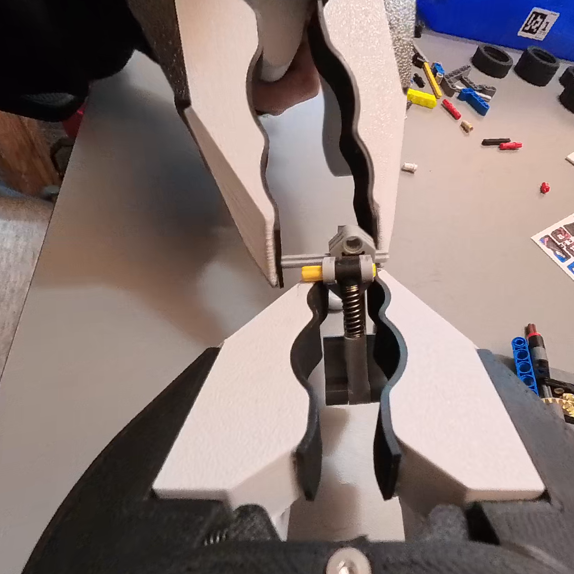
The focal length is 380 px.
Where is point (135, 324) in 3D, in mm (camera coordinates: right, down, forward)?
(-64, 18, 181)

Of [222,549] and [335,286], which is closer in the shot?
[222,549]

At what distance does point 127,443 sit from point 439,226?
22.9 cm

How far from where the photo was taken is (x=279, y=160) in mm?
261

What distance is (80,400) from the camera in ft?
0.525

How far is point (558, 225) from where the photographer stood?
0.269 m

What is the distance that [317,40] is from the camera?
0.144m

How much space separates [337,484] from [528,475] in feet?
0.348

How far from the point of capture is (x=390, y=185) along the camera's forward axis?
14.2 cm

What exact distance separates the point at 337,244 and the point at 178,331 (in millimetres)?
87

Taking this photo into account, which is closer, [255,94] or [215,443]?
[215,443]

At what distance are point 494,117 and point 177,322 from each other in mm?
345

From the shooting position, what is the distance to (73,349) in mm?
171

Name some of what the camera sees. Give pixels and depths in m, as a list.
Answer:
- dark spring strut (350, 324): 0.124 m

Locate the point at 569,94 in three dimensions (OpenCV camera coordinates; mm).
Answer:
(308, -209, 382)

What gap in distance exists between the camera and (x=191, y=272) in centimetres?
20.1

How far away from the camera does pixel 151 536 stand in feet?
0.194

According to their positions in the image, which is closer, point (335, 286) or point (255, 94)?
point (335, 286)
